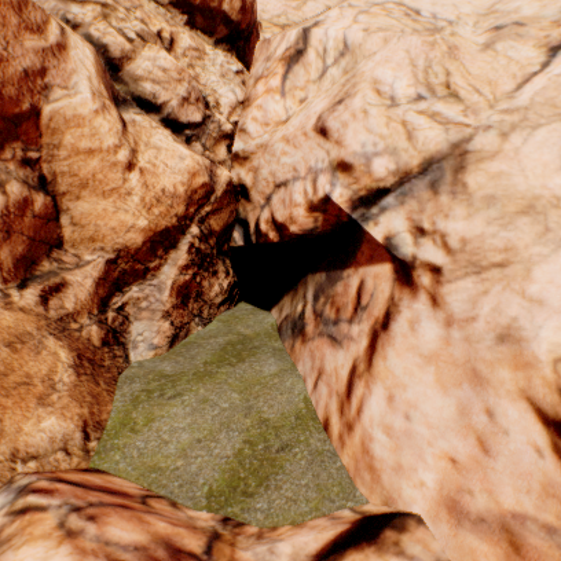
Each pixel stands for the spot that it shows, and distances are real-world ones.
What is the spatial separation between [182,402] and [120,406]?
1.42 m

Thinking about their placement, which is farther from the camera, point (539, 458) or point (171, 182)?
point (171, 182)

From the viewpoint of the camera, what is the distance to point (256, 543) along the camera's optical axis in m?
6.68

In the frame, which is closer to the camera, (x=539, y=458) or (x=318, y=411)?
(x=539, y=458)

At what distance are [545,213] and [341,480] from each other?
230 inches

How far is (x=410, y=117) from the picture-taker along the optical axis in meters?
8.90

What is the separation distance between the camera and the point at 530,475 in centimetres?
552

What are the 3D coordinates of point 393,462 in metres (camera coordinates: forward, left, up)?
(7.38, -1.98, -3.18)

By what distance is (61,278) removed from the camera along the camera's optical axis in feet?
32.6

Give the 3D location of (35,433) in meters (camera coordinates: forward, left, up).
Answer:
(7.97, 4.46, -2.81)

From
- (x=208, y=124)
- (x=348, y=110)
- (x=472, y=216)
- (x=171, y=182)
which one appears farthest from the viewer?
(x=208, y=124)

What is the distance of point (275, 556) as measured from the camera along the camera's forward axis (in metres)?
6.34

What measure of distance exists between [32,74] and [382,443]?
29.6 feet

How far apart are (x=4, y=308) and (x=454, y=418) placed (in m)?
8.34

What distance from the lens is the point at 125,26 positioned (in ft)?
36.1

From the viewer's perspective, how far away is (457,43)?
10.3 m

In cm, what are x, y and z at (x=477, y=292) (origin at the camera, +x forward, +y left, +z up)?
(696, -317, -20)

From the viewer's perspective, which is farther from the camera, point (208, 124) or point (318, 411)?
point (208, 124)

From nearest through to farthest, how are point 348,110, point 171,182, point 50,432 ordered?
point 50,432 < point 348,110 < point 171,182

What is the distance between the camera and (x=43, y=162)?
9.01 metres

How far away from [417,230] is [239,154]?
20.8 ft

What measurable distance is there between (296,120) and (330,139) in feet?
5.51

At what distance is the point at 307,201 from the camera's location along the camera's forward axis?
413 inches
